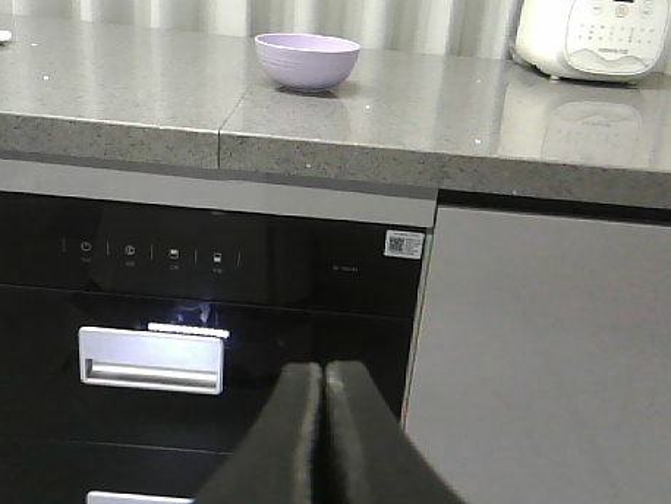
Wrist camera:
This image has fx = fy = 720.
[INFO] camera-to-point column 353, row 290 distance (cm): 80.7
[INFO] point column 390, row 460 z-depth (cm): 8.8
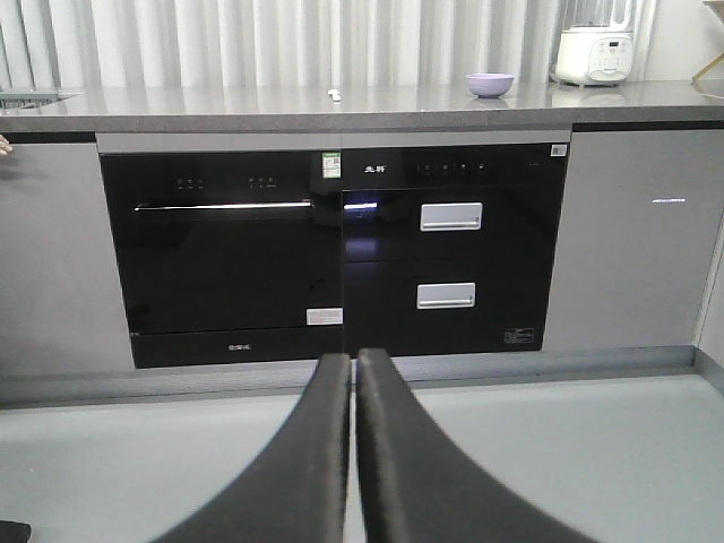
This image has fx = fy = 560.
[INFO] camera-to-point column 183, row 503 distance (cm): 128.1
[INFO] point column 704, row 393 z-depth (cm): 164.8
